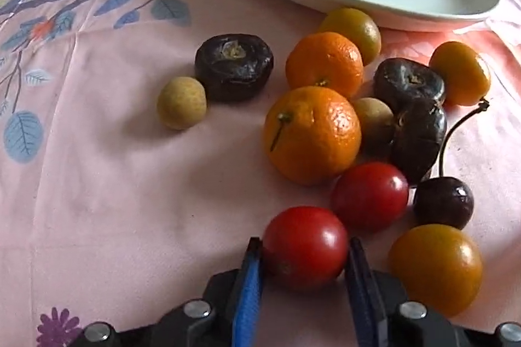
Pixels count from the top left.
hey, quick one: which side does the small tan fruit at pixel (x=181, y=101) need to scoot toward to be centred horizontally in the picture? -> right
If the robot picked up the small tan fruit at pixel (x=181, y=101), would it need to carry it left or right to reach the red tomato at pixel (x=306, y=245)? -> right
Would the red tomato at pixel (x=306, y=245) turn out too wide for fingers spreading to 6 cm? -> no
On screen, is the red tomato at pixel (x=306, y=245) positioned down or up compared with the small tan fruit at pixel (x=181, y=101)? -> down
